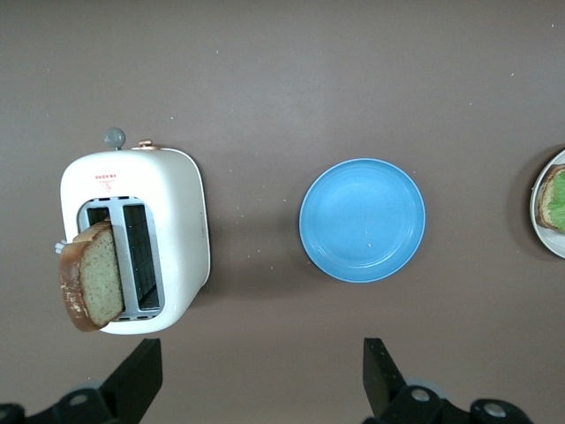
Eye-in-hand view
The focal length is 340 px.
Query: Pick the farther one: the blue plate or the white toaster.
Result: the blue plate
Query: Does the blue plate measure less than 10 centimetres from side to side?
Result: no
